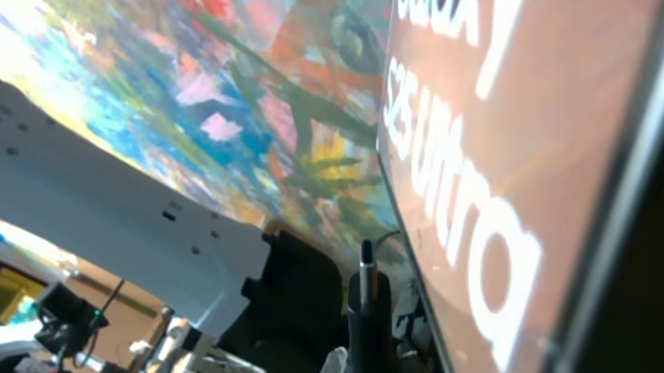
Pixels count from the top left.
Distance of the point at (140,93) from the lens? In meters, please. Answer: Somewhere near 1.298 m.
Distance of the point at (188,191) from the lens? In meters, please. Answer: Somewhere near 1.665 m.
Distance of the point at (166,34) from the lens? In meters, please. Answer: Somewhere near 1.079 m.
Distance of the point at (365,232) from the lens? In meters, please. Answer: Somewhere near 1.425 m.
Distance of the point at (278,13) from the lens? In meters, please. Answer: Somewhere near 0.912 m.
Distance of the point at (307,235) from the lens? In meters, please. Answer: Somewhere near 1.588 m.
